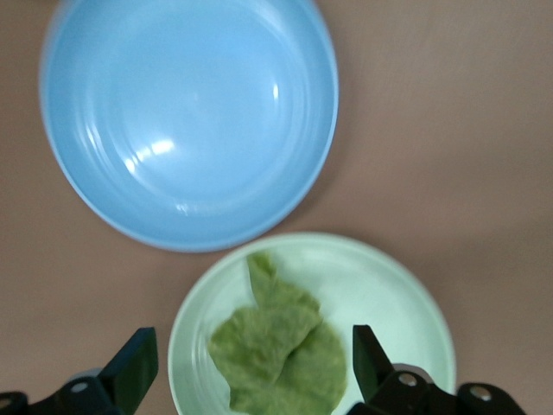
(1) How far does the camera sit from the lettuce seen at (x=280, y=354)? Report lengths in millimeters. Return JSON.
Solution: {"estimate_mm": 217}
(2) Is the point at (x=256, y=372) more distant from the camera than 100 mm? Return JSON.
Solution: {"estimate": true}
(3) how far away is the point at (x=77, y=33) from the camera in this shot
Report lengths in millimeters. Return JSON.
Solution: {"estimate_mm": 218}
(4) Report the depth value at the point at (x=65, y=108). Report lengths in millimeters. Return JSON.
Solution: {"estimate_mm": 226}
